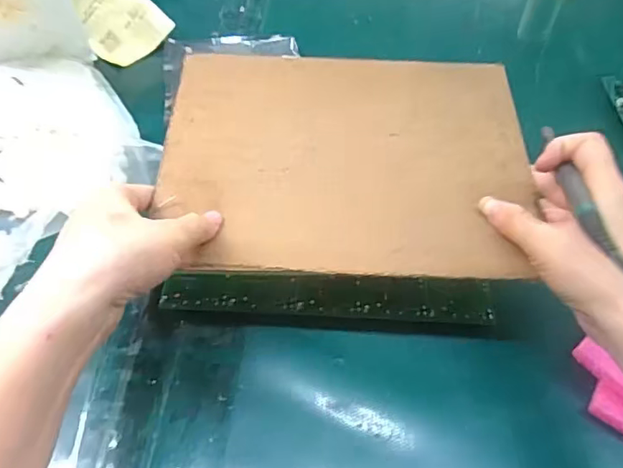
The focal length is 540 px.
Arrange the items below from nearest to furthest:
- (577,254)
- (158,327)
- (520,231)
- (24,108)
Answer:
(577,254), (520,231), (158,327), (24,108)

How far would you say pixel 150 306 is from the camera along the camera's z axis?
36.9 centimetres

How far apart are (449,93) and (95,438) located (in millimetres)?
326

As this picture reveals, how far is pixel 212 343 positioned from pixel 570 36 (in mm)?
548

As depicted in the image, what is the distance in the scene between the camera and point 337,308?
36.9cm

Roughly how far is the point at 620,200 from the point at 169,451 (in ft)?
0.955

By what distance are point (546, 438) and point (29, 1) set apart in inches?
19.89

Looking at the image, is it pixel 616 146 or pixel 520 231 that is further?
pixel 616 146

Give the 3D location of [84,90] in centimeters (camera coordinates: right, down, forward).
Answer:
(-20.1, -12.7, 48.7)

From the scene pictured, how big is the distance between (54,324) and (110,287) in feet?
0.097

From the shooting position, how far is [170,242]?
0.284 meters

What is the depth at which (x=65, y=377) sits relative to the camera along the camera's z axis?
0.790 ft

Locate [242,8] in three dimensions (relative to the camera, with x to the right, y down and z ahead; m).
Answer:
(-0.077, -0.253, 0.607)

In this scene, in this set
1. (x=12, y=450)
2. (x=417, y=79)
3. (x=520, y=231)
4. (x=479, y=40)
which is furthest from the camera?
(x=479, y=40)

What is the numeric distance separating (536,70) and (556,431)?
1.255 feet

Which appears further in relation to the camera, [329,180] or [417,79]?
[417,79]

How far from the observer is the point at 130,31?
1.785 feet

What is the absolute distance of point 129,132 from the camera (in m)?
0.467

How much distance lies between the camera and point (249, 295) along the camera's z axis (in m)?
0.372

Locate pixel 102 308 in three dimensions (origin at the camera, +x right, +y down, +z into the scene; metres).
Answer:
(-0.094, 0.033, 0.251)

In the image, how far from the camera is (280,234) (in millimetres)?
343

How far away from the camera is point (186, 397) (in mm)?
336
